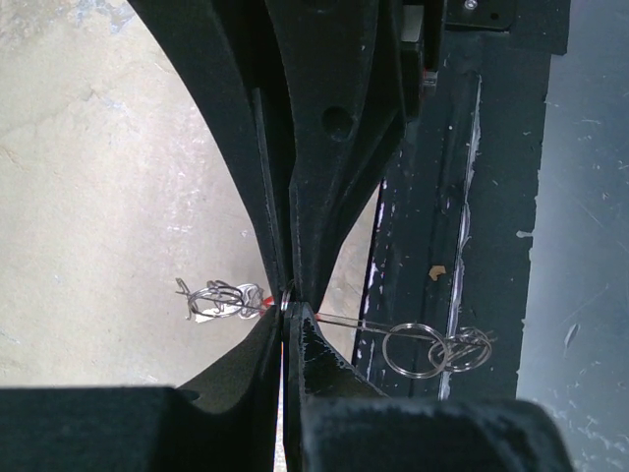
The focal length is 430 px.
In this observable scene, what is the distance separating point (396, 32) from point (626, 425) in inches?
12.19

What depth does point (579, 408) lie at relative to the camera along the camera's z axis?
0.925 feet

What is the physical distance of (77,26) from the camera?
0.371 meters

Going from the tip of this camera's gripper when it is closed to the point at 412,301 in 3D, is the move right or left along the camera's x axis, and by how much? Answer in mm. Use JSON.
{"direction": "right", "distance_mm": 79}

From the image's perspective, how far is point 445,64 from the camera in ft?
1.096

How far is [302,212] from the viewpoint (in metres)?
0.124

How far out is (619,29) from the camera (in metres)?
0.326

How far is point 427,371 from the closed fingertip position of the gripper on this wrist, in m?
0.185

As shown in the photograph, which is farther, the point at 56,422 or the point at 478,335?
the point at 478,335

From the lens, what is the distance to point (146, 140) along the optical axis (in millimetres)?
346

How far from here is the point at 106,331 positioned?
0.320m

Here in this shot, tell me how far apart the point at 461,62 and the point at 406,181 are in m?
0.106

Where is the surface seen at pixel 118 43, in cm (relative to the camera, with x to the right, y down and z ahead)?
(-17.0, -16.7, 36.5)

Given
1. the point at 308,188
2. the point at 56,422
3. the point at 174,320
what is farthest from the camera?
the point at 174,320

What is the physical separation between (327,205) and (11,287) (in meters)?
0.328

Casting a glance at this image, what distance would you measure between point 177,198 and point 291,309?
22.6cm

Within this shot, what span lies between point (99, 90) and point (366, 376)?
31.8cm

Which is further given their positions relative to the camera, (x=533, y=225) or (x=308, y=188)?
(x=533, y=225)

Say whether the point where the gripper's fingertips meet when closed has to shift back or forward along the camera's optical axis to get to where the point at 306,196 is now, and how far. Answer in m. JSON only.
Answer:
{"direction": "back", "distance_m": 0.028}

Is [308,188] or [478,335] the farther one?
[478,335]

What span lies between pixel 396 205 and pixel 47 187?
0.283 m

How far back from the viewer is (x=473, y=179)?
315 mm

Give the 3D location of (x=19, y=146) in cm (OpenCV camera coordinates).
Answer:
(-25.0, -7.6, 35.4)

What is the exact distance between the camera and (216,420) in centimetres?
4.3

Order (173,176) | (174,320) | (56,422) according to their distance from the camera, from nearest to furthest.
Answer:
(56,422), (174,320), (173,176)

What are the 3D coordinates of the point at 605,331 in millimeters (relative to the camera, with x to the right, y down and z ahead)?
(200, 66, 289)

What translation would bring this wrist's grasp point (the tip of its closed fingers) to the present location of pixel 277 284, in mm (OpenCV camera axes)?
(-5, -8, -2)
